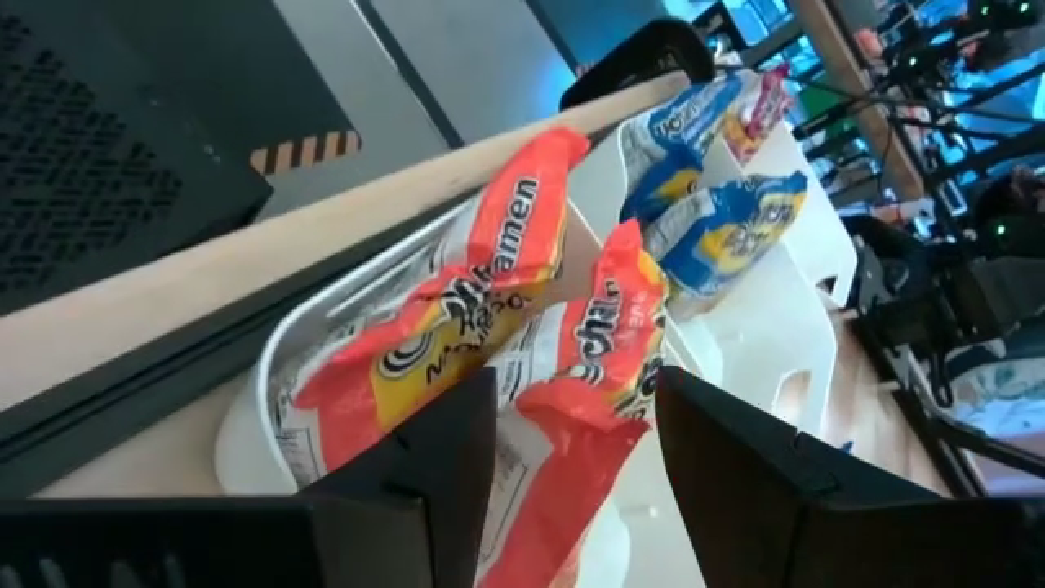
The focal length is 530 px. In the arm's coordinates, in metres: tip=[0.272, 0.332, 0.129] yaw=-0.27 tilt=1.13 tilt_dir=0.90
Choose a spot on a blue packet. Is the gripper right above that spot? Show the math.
Blue packet: at (720, 227)
Spot straight below the gripper: (538, 411)
Gap right in the picture ≈ 0.124 m
Gap up in the picture ≈ 0.135 m
Picture right, in the arm's axes = (cos(yaw), sin(yaw)) = (cos(-0.27), sin(-0.27)) = (0.964, -0.267)
Picture up, in the arm's axes = (-sin(yaw), cos(yaw)) = (0.267, 0.964)
Move = gap right × picture right + gap up × picture up = 0.124 × (0.964, -0.267) + 0.135 × (0.267, 0.964) = (0.156, 0.097) m
Goal = tip + move = (0.272, 0.332) + (0.156, 0.097) = (0.428, 0.429) m
Distance to move = √(0.156² + 0.097²) = 0.184 m
Lined up (within 0.02 m)? 0.184 ≥ 0.02, so no
